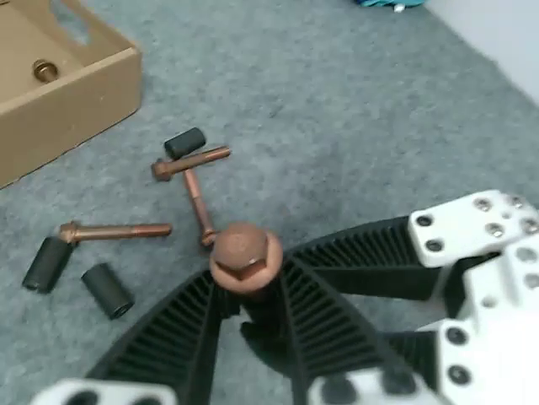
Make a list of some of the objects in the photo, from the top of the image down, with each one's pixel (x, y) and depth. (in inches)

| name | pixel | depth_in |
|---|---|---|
| brown cardboard box | [98, 85] | 11.2 |
| black rubber cylinder | [193, 139] | 13.2 |
| black rubber cylinder | [53, 254] | 9.8 |
| black rubber cylinder | [104, 284] | 9.8 |

